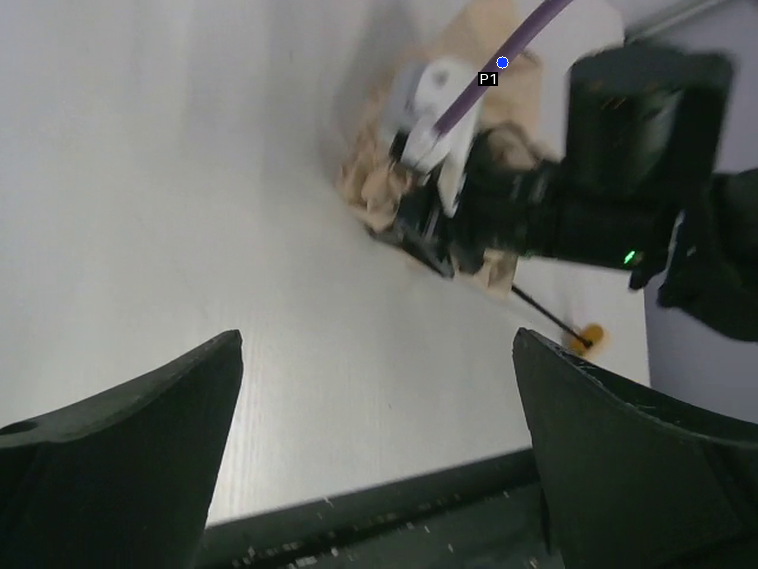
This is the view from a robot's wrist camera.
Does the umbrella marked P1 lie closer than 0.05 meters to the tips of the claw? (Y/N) N.
